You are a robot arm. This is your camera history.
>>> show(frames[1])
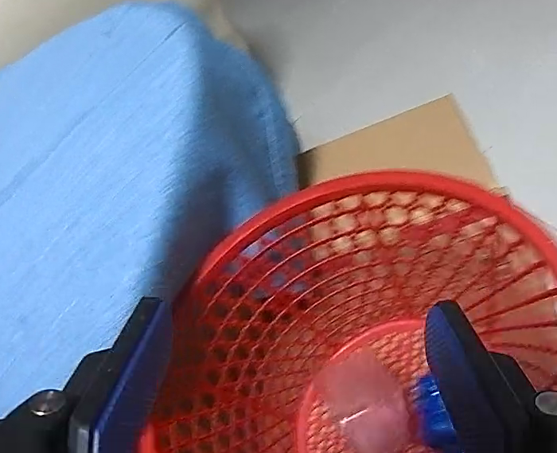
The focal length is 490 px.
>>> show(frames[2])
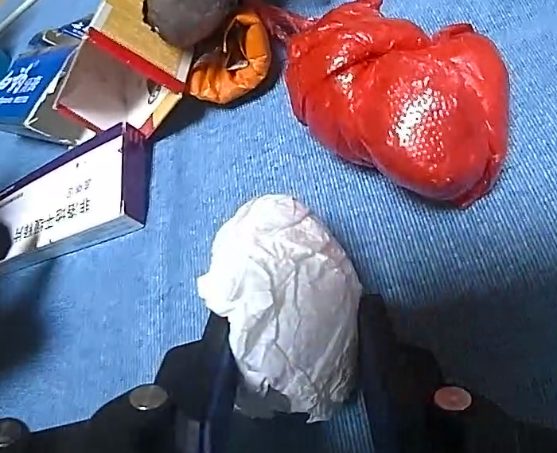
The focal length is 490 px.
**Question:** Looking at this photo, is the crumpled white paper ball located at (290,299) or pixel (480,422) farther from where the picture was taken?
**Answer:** Of the crumpled white paper ball located at (290,299) and pixel (480,422), the one with the larger depth is the crumpled white paper ball located at (290,299).

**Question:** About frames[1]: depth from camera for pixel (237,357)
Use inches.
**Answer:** The image puts pixel (237,357) at a depth of 12 inches.

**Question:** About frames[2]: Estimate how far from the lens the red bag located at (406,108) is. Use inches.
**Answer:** Looking through the camera, the red bag located at (406,108) is about 4 inches away.

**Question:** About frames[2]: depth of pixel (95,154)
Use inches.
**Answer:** From where the picture was taken, pixel (95,154) is about 8 inches away.

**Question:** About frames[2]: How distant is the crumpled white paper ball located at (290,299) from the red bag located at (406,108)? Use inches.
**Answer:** The distance separating the red bag located at (406,108) and the crumpled white paper ball located at (290,299) is roughly 2 inches.

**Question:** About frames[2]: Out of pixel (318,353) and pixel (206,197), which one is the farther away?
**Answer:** Of the two, pixel (318,353) and pixel (206,197), the farther is pixel (206,197).

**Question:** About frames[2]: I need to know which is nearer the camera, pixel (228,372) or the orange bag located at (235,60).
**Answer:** Of the two, pixel (228,372) and the orange bag located at (235,60), the one nearest the camera is pixel (228,372).

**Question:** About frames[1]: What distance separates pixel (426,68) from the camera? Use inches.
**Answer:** From where the picture was taken, pixel (426,68) is about 46 inches away.

